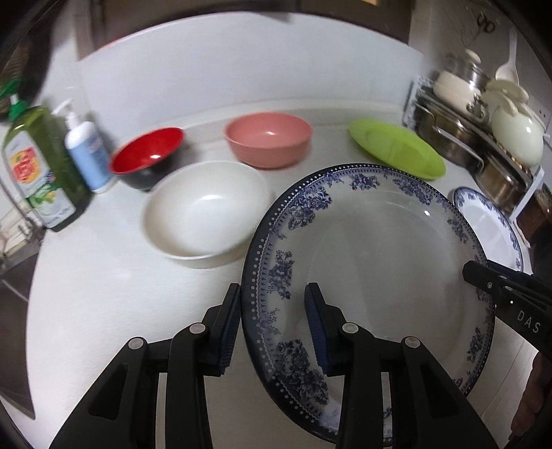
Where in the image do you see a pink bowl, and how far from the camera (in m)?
(267, 133), 0.330 m

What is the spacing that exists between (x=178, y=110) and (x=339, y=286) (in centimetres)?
37.5

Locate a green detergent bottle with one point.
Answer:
(38, 166)

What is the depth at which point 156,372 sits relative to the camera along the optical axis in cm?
6.2

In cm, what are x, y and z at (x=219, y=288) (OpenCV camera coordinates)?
(-5.2, 5.2, 19.4)

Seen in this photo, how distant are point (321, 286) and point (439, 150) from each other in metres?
0.524

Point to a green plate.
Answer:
(397, 149)

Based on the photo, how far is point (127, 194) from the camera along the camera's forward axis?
0.282m

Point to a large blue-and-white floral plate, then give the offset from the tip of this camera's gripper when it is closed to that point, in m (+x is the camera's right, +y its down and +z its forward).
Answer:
(373, 263), offset (0.072, -0.014, 0.009)

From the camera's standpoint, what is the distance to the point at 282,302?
4.53 inches

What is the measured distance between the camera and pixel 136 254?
214 millimetres

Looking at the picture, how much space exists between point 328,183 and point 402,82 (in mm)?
510

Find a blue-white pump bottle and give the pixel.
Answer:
(86,155)

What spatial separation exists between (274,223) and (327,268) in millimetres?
46

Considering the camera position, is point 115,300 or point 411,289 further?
point 115,300

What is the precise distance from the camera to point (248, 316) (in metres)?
0.106

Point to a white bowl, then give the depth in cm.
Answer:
[204,211], 24.1 cm

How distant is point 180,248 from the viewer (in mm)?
211

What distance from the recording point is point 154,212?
0.646 feet

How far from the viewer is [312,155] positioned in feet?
1.096

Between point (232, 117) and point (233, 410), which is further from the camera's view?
point (232, 117)

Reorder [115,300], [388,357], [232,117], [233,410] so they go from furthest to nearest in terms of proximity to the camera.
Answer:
[232,117], [115,300], [233,410], [388,357]

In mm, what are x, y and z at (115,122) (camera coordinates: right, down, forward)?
(-284, -201, 263)
